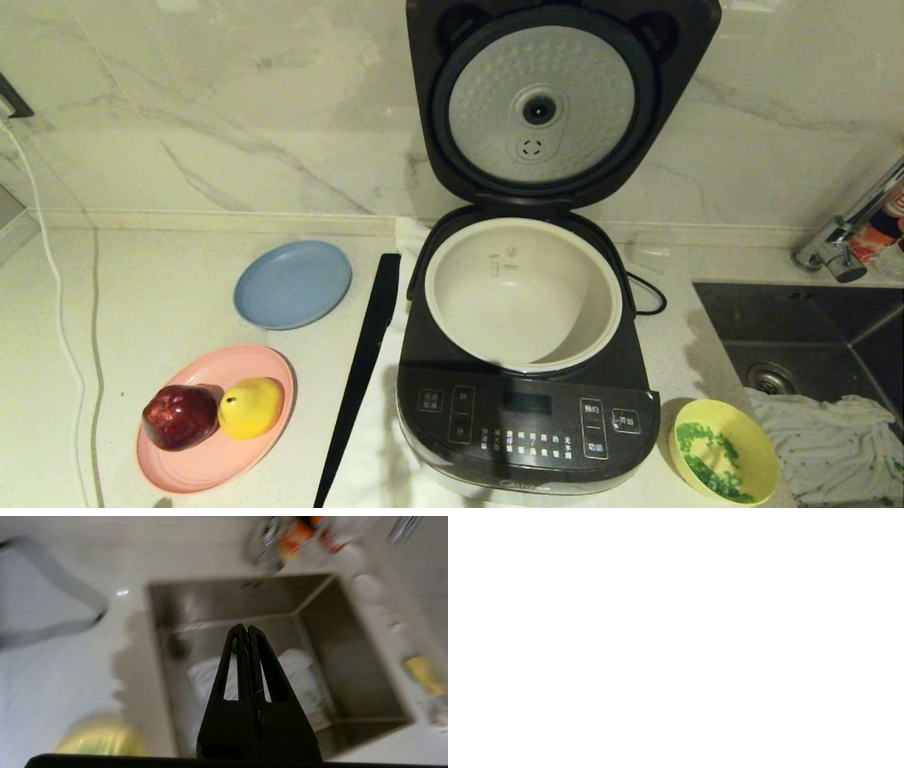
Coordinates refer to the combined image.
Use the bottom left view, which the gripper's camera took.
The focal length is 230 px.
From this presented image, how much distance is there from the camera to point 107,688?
0.336m

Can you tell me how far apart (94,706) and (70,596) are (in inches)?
7.60

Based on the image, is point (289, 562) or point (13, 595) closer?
point (13, 595)

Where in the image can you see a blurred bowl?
[101,736]

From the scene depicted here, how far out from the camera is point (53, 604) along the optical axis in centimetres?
36.3

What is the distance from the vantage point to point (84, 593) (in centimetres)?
38.7

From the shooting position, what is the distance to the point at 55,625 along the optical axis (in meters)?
0.351

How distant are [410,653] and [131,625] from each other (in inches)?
25.33

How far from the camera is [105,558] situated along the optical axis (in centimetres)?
42.1

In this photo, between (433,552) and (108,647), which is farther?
(433,552)

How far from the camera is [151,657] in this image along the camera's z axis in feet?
1.227

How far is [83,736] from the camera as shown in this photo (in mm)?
303

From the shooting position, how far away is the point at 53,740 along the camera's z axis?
0.293 metres

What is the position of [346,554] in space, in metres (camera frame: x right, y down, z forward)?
(0.333, -0.234, 0.617)

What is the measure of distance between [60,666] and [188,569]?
28.8 centimetres

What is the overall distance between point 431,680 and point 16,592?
0.844 m

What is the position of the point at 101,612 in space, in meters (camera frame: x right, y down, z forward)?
(-0.213, -0.048, 0.382)
